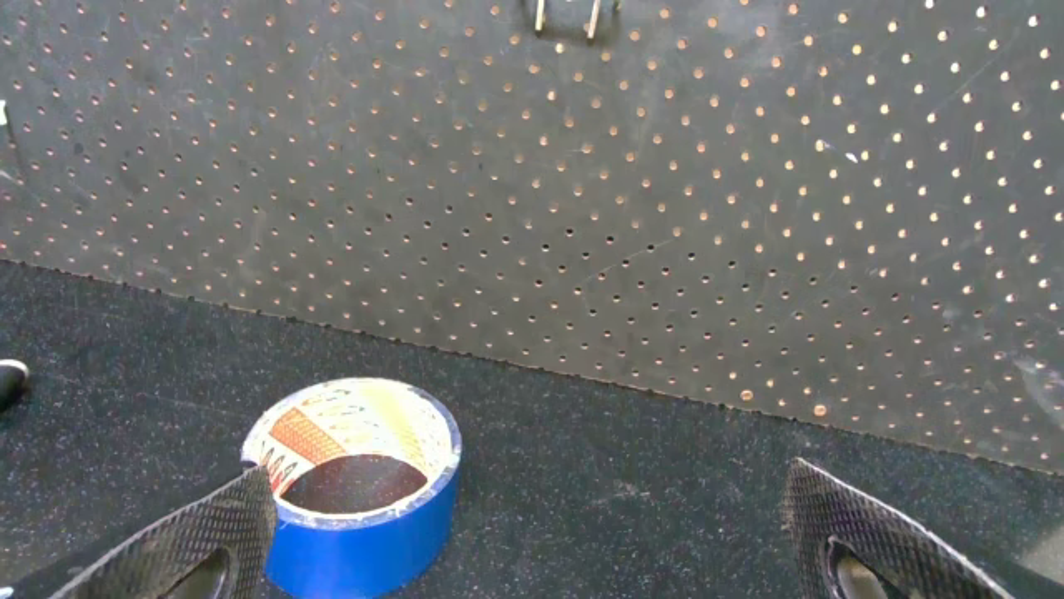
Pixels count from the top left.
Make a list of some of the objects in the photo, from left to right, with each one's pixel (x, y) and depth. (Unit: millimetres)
blue tape roll: [373, 554]; 219 mm
black pegboard: [842, 213]; 317 mm

